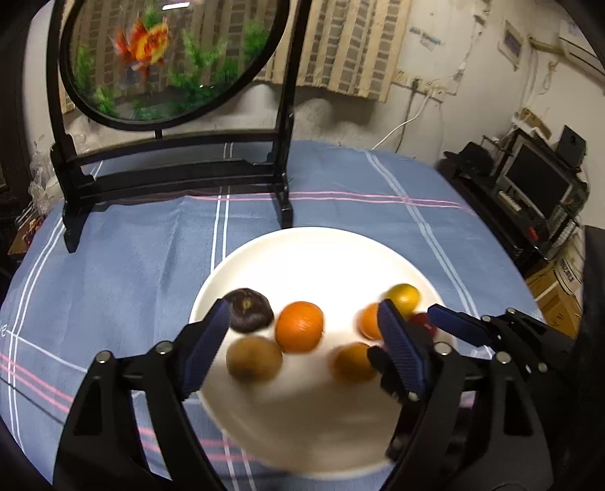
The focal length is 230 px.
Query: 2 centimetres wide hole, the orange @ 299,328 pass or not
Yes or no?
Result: No
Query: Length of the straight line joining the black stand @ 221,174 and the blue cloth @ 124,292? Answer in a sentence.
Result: The vector from the black stand @ 221,174 to the blue cloth @ 124,292 has a length of 20.4 centimetres.
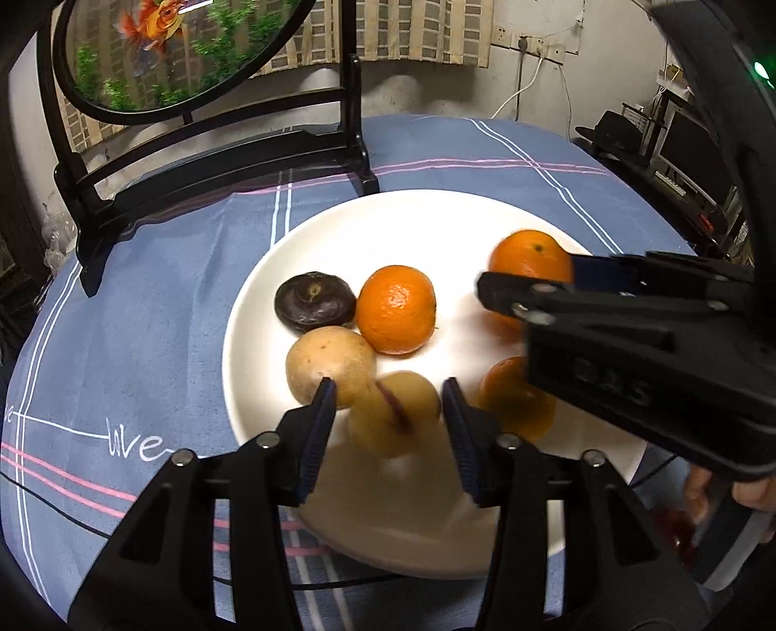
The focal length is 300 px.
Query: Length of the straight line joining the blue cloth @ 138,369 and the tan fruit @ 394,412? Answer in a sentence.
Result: The vector from the blue cloth @ 138,369 to the tan fruit @ 394,412 has a length of 18.6 centimetres.
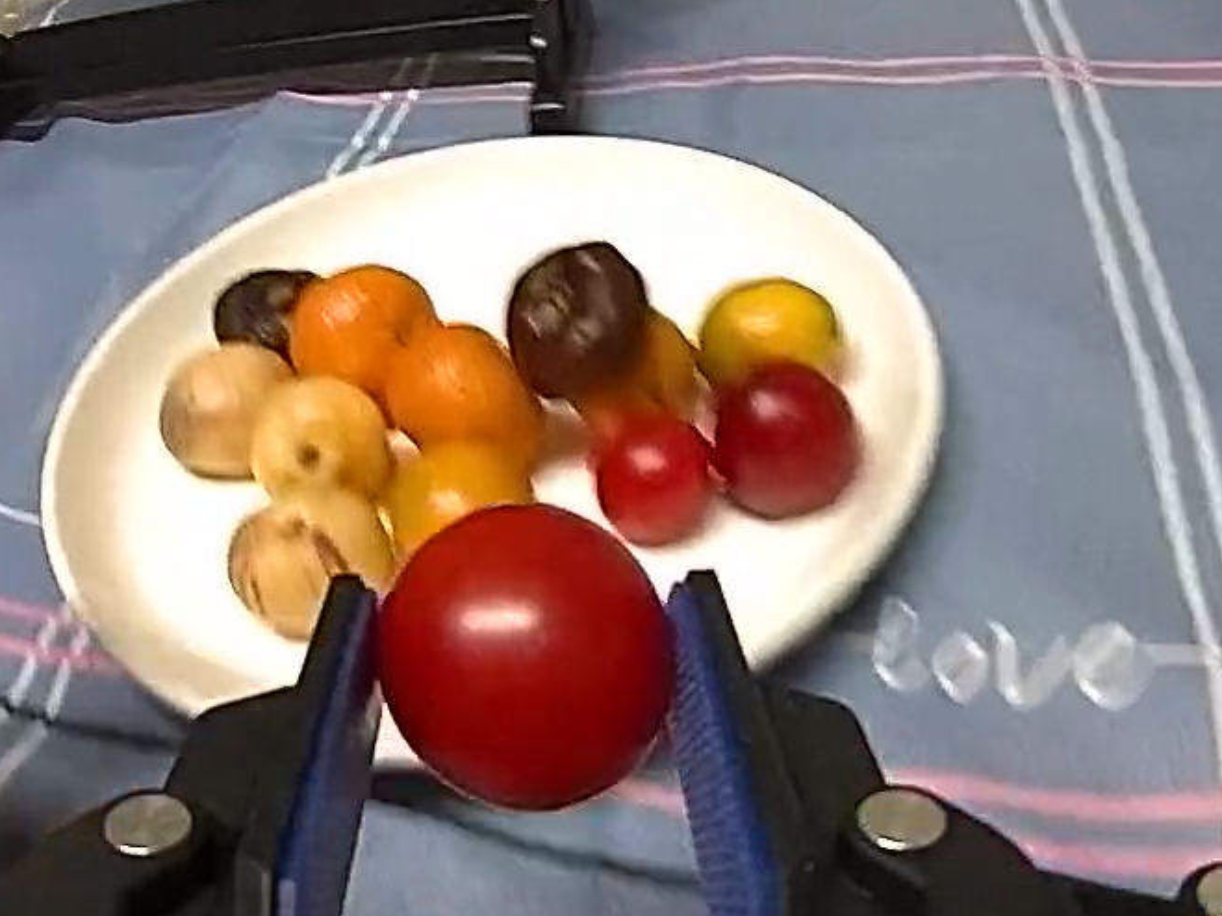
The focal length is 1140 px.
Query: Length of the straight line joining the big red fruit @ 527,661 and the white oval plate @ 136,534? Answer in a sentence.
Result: The vector from the big red fruit @ 527,661 to the white oval plate @ 136,534 has a length of 23.9 centimetres.
